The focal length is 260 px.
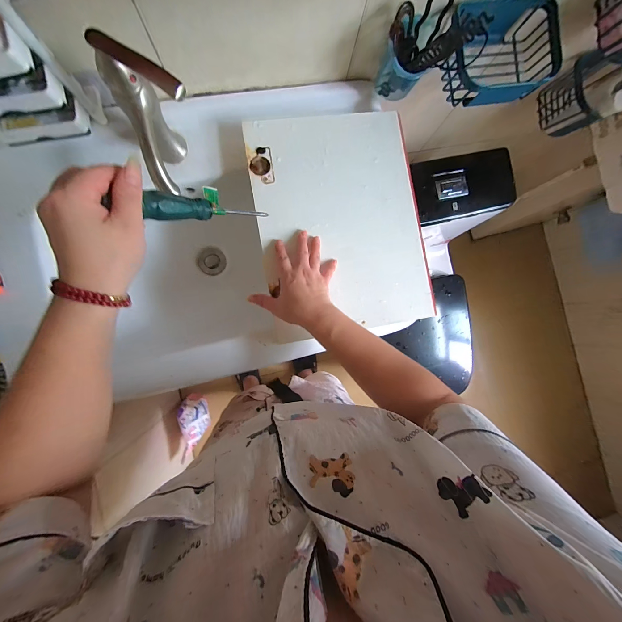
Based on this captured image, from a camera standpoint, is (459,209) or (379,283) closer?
(379,283)

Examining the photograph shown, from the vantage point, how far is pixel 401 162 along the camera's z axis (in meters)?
0.475

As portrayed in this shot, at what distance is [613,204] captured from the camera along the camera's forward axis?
2.402 ft

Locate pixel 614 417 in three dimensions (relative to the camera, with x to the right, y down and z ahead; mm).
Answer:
(1516, 533, 1314)

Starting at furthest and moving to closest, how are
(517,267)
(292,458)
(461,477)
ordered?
(517,267)
(292,458)
(461,477)

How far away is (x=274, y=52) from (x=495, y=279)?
1.642 meters

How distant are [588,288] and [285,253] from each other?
1.490m

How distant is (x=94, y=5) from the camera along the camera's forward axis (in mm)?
301

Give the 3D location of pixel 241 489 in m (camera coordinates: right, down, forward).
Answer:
(-0.056, 0.143, 0.211)

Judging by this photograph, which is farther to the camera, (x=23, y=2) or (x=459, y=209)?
(x=459, y=209)

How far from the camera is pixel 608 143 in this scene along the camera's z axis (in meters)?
0.709

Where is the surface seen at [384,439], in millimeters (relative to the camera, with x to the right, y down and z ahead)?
(68, 120, 245)

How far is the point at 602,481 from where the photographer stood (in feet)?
4.564

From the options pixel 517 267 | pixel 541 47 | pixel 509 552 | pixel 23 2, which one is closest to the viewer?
pixel 509 552

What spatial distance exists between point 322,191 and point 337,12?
0.776 ft

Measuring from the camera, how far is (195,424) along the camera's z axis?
1.078m

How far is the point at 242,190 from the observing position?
1.594 feet

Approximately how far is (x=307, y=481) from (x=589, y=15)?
834 millimetres

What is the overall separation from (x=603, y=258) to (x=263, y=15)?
4.662 feet

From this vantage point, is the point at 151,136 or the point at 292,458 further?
the point at 151,136

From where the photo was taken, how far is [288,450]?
0.242 m

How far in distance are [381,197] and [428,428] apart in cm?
37.2

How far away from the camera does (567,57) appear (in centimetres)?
55.5
